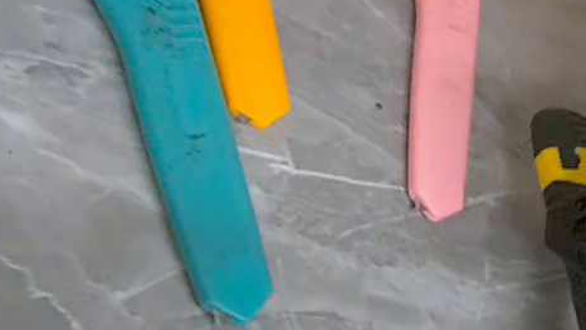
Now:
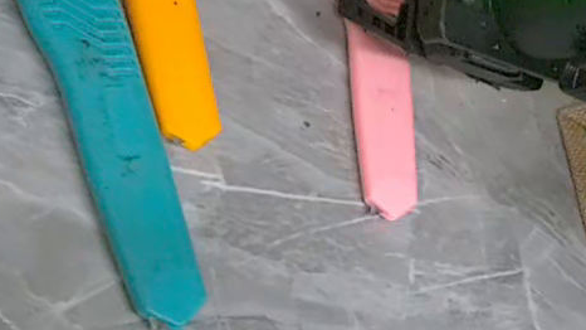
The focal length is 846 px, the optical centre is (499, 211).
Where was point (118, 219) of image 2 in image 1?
[182, 203]
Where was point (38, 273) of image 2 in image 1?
[96, 259]
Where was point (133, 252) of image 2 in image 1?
[198, 239]
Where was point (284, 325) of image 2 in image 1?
[355, 323]
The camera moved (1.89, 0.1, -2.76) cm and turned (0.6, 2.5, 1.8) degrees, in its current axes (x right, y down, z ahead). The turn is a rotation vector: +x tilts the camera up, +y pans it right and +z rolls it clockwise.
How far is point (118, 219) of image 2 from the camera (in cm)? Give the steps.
In image 1: (182, 203)
Lens distortion: small
Corrected for the turn = (182, 203) rotated by (-0.6, -2.5, -1.8) degrees = (139, 223)
Disparity in x = 139 − 118 = 21 px
Pixels from centre = 139 − 499 = -360 px
Depth = (focal length × move right − pixels from centre × move ahead) ÷ disparity = (846 × 1.89 − (-360) × (-2.76)) ÷ 21 = (1598.94 − 993.6) ÷ 21 = 605.34 ÷ 21 = 28.8 cm
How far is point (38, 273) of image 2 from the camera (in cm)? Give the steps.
In image 1: (96, 259)
Lens distortion: small
Corrected for the turn = (96, 259) rotated by (-0.6, -2.5, -1.8) degrees = (51, 283)
Disparity in x = 51 − 38 = 13 px
Pixels from centre = 51 − 499 = -448 px
Depth = (focal length × move right − pixels from centre × move ahead) ÷ disparity = (846 × 1.89 − (-448) × (-2.76)) ÷ 13 = (1598.94 − 1236.48) ÷ 13 = 362.46 ÷ 13 = 27.9 cm
